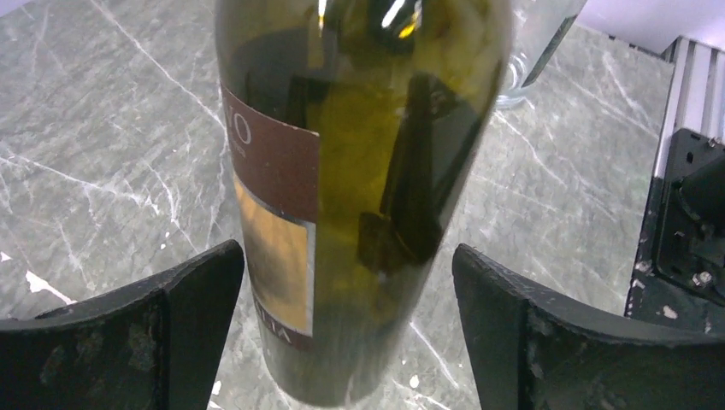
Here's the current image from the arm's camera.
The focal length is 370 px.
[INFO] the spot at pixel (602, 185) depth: 374 mm.
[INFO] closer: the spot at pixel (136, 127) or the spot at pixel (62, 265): The spot at pixel (62, 265).
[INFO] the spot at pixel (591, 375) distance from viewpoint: 65 mm.
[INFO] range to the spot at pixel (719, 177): 327 mm.
